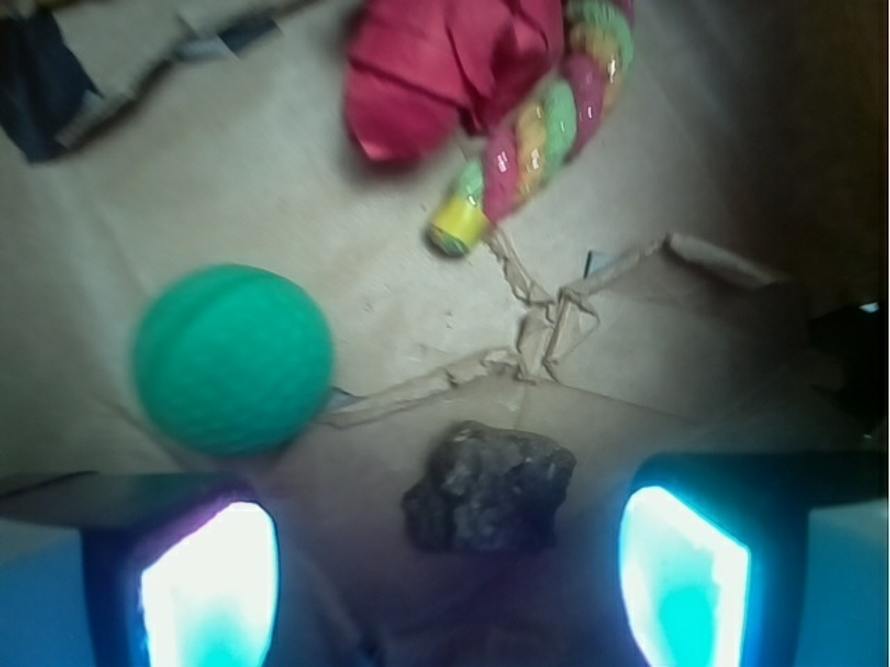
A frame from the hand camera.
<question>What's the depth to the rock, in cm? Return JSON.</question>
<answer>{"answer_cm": 11.3}</answer>
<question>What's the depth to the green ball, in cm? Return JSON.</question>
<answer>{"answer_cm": 9.2}</answer>
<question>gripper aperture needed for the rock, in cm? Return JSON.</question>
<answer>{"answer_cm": 3.6}</answer>
